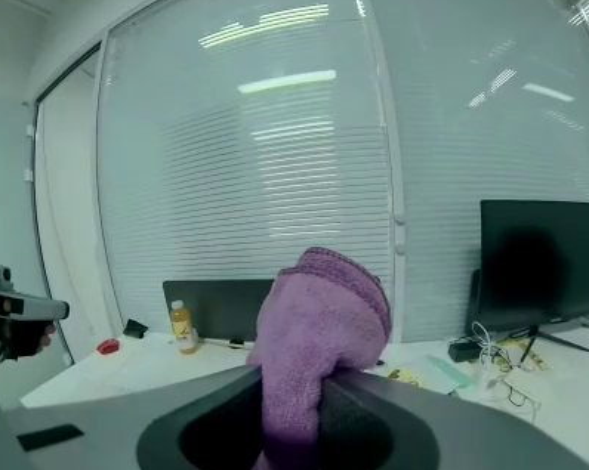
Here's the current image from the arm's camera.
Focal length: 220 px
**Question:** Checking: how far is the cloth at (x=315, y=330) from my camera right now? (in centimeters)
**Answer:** 8.8 centimeters

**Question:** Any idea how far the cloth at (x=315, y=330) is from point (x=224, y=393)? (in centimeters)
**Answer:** 4.4 centimeters

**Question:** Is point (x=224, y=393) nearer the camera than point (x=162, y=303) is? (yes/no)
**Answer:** Yes

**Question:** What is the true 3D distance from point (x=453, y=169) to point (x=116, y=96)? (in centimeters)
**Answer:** 142.4 centimeters

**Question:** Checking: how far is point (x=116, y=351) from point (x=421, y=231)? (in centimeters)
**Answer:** 120.3 centimeters

